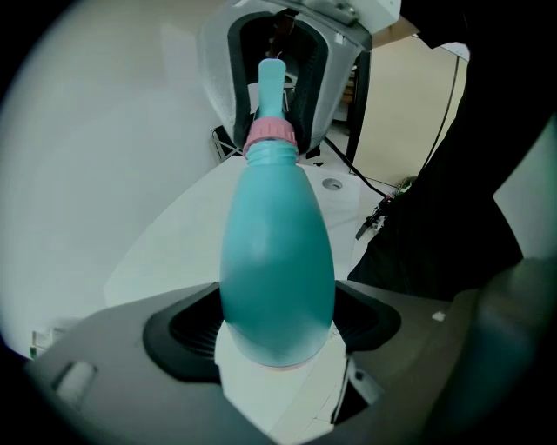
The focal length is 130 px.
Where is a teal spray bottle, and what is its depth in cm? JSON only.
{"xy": [277, 272], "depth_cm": 5.4}
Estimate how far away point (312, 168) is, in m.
0.483
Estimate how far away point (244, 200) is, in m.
0.062
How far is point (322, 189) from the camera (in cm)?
40.4
